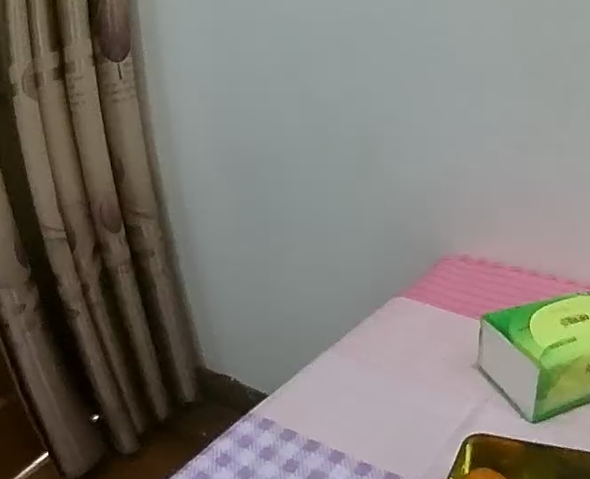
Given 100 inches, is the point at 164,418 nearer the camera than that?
yep

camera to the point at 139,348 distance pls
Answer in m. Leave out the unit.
1.178

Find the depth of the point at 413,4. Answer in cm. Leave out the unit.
67.2

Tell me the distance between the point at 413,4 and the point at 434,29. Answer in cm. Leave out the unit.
4.6

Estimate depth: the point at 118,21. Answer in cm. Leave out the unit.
101.7

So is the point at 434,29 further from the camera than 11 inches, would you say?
yep

